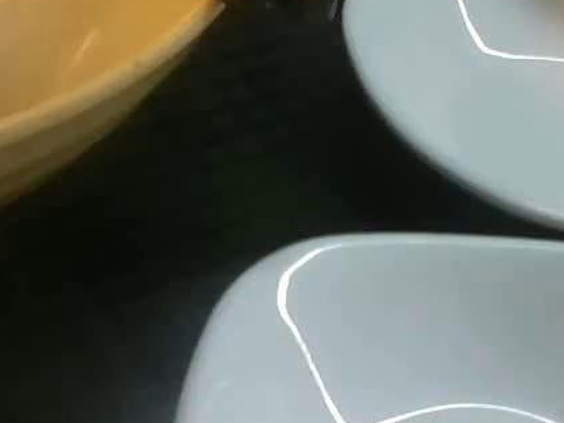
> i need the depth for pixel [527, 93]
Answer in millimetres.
about 331 mm
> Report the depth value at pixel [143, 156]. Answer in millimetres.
about 309 mm
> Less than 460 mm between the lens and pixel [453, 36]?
yes
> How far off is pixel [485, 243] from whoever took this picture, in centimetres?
about 24.9 cm
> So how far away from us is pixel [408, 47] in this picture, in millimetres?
about 321 mm
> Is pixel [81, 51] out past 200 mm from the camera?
yes
